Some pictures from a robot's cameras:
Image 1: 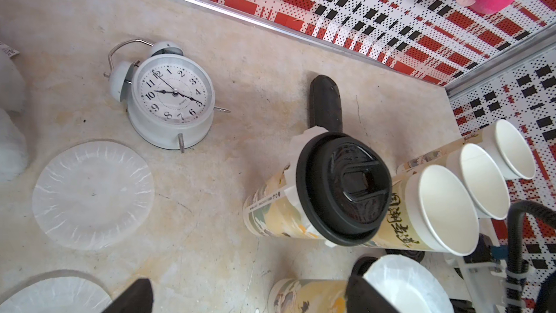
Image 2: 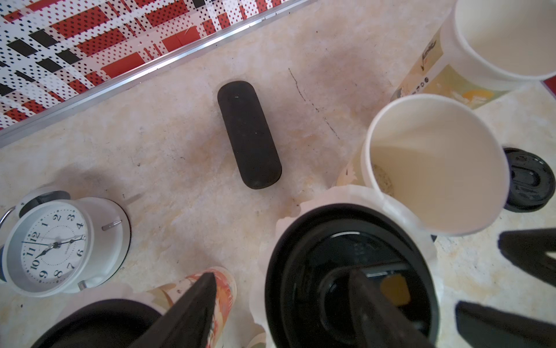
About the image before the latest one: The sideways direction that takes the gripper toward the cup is right.
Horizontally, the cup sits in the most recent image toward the right.
